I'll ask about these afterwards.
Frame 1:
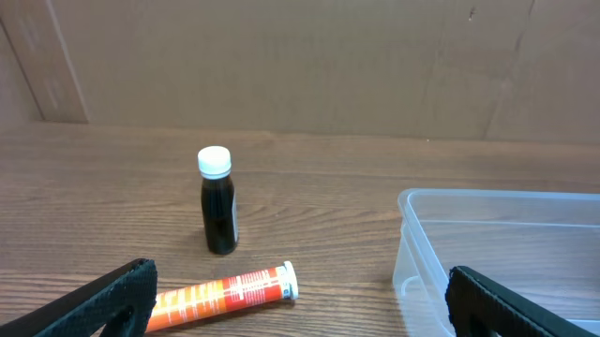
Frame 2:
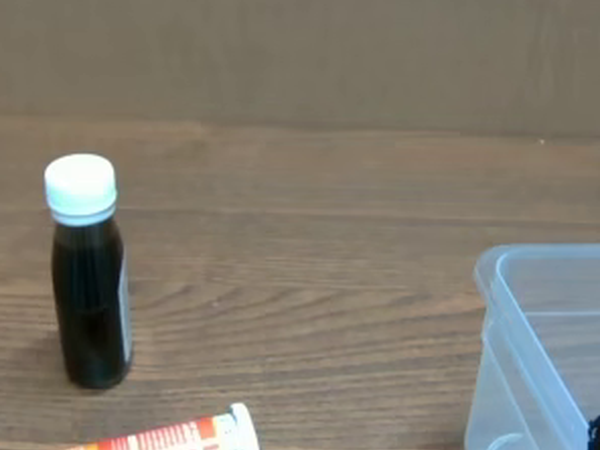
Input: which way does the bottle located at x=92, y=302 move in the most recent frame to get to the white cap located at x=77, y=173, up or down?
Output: Up
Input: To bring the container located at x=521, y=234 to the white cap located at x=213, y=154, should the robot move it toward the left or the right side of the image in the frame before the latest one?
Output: Left
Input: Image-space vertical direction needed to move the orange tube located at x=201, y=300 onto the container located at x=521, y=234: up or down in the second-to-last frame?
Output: Up
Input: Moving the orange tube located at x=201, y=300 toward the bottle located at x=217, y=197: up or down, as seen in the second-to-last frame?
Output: Up
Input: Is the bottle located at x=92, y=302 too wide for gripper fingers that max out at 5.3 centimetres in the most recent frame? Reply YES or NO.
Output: NO
